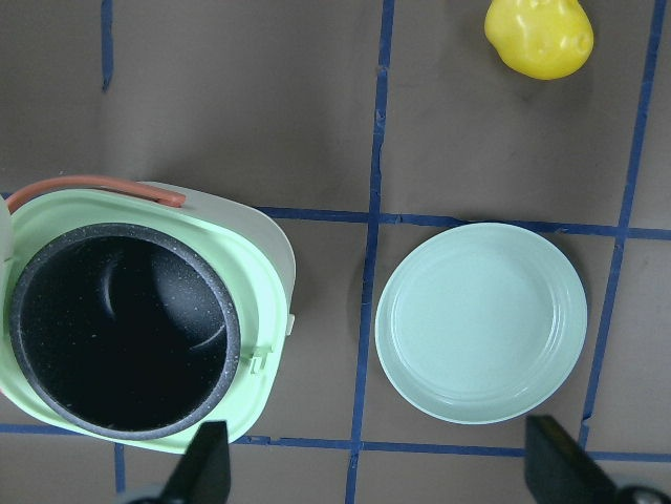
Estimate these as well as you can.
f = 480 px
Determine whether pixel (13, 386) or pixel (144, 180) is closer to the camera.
pixel (13, 386)

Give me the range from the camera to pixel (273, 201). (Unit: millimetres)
453 millimetres

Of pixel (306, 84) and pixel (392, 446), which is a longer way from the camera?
pixel (392, 446)

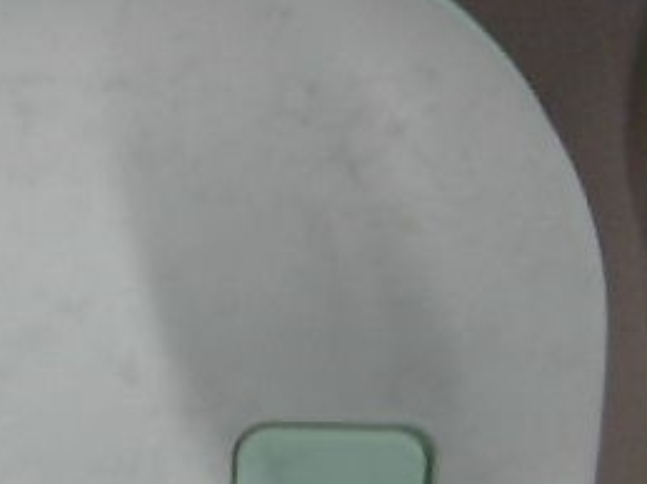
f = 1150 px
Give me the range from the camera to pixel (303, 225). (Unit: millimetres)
140 millimetres

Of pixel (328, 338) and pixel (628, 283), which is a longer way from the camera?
pixel (628, 283)

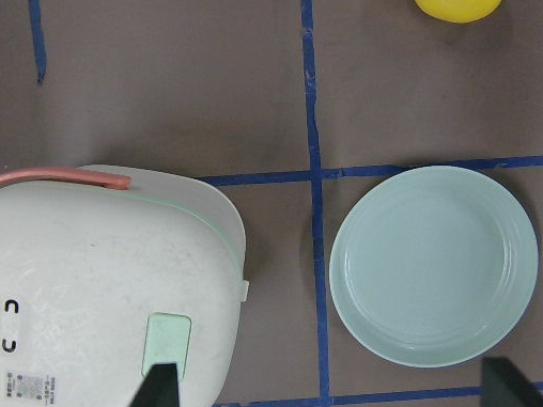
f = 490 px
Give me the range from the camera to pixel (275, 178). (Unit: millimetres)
473 millimetres

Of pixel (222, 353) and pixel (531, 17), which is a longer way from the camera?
pixel (531, 17)

